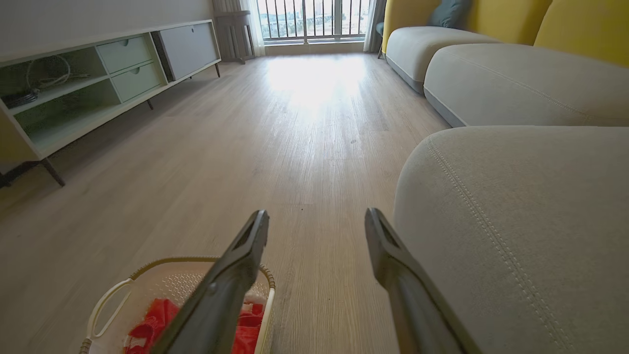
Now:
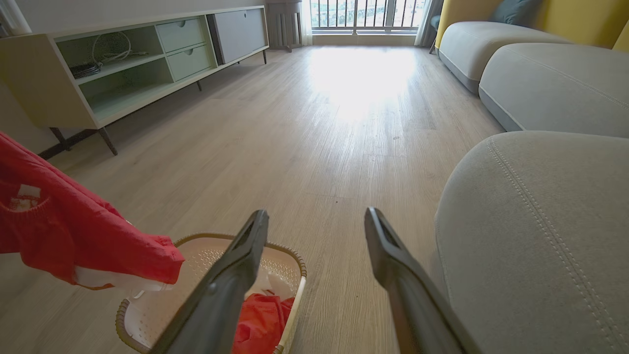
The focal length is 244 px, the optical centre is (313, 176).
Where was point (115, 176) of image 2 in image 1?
[62, 210]
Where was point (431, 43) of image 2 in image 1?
[378, 48]
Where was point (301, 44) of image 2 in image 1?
[254, 55]
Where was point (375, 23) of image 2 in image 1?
[325, 32]
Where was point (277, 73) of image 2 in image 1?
[231, 85]
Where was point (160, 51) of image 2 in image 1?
[103, 72]
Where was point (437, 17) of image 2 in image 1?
[381, 24]
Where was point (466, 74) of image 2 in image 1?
[411, 77]
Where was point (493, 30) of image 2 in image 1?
[431, 34]
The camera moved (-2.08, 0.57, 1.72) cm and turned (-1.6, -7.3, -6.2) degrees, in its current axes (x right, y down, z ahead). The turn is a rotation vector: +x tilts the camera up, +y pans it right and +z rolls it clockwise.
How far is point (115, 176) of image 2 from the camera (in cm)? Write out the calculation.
Same point in image 1: (62, 210)
Lens distortion: too large to triangulate
Estimated depth ≈ 101.8 cm
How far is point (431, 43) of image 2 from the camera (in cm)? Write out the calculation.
Same point in image 1: (378, 48)
Lens distortion: small
With the camera's turn undone = (378, 48) rotated by (1.6, 7.3, 6.2) degrees = (429, 43)
Parallax in x = 429 − 431 = -2 px, too small to triangulate
Estimated depth ≈ 306.6 cm
